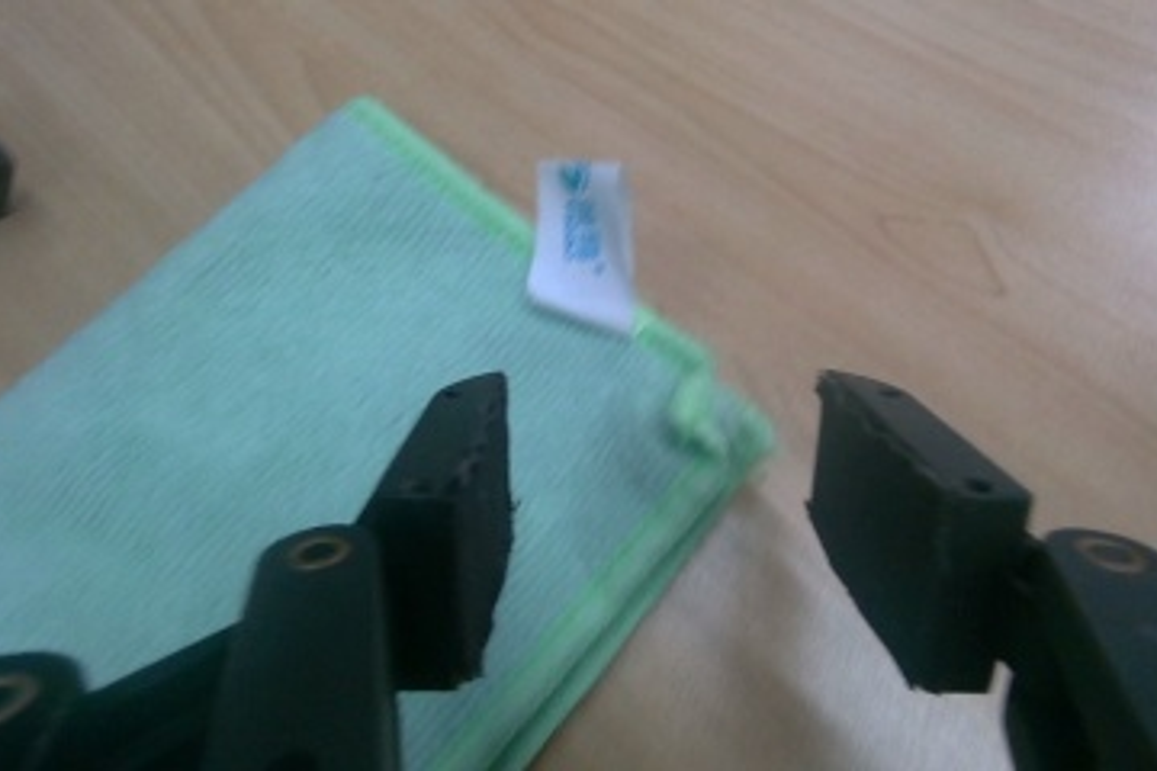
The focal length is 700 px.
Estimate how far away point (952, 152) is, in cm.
17.0
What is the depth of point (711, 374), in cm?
14.6
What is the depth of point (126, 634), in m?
0.13
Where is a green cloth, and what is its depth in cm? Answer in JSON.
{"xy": [200, 435], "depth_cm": 14.3}
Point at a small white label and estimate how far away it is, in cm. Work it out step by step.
Pixel: (583, 248)
Edge pixels: (538, 247), (631, 247)
Span in the image = 631 − 538 = 93 px
Real span ≈ 2.1 cm
Distance from the camera = focal length × real span ÷ span in the image = 700 × 2.1 ÷ 93 = 15.8 cm
